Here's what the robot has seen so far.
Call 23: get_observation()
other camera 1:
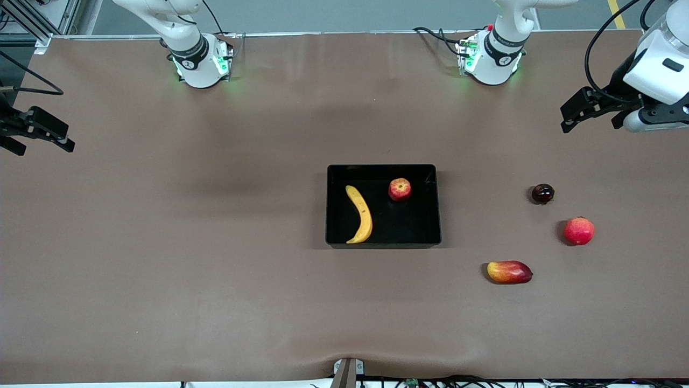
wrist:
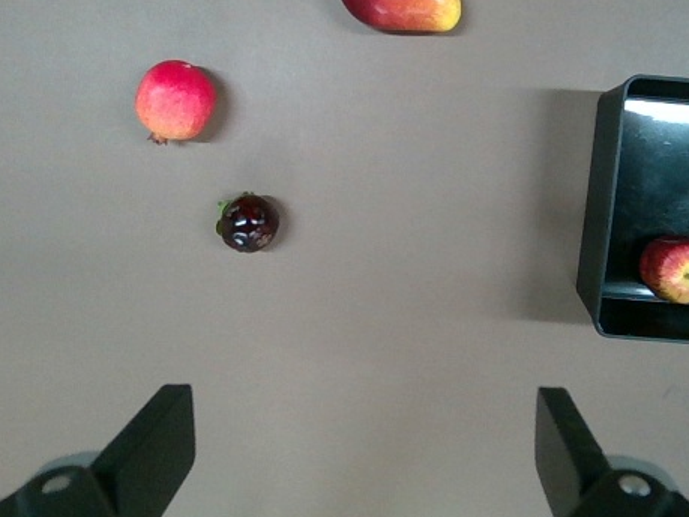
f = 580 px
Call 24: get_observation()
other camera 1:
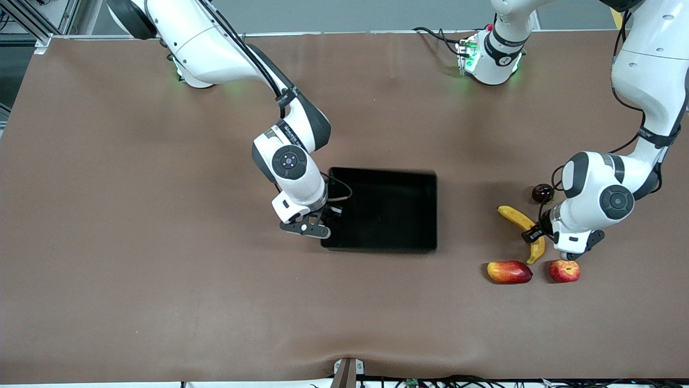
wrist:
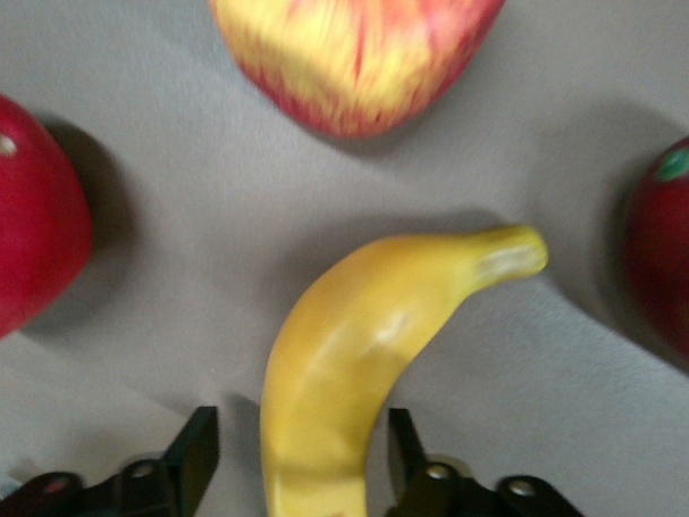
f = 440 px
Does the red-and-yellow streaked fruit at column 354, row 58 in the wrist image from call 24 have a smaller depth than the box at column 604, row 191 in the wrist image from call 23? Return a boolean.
True
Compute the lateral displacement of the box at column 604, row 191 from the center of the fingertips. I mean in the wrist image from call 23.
0.204 m to the right.
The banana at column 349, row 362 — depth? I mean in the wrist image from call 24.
0.120 m.
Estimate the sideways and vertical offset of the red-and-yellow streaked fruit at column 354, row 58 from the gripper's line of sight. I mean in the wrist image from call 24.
0.015 m to the right; 0.111 m up.
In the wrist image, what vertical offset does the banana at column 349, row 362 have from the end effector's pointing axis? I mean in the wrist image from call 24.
0.043 m up.
